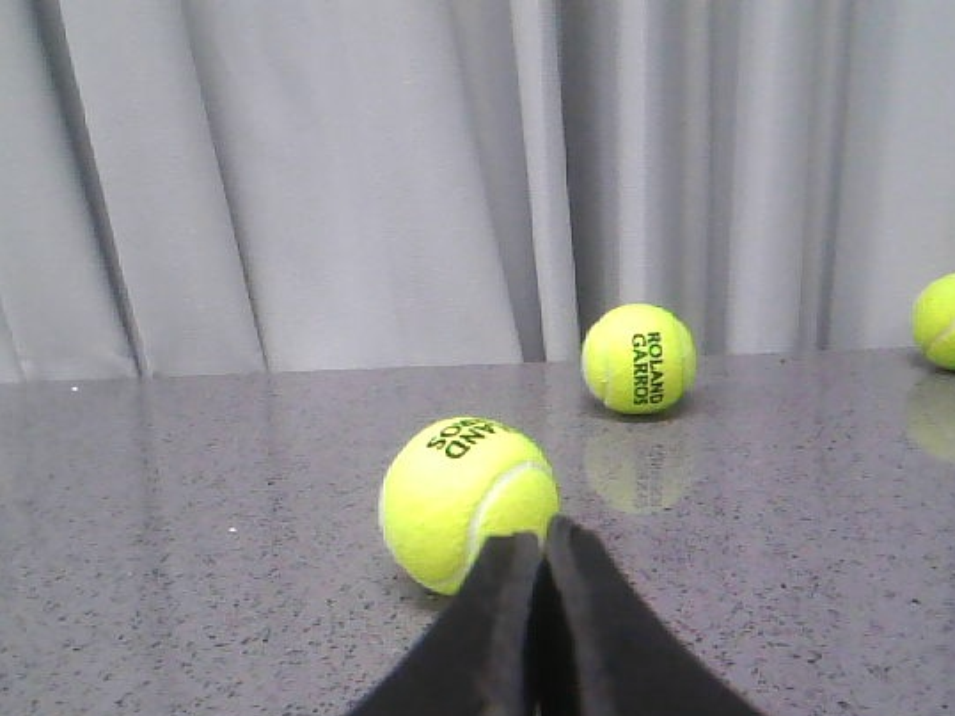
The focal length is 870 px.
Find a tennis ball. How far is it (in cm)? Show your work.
Pixel: (467, 503)
Endpoints: (385, 544), (539, 448)
Apparent size = sqrt((539 - 385)^2 + (544 - 448)^2) = 181 px
Real size ≈ 6.8 cm
Distance = focal length * real size / apparent size = 870 * 6.8 / 181 = 32.7 cm
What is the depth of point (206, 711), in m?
0.280
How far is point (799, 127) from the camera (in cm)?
62.4
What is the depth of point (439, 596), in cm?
34.0
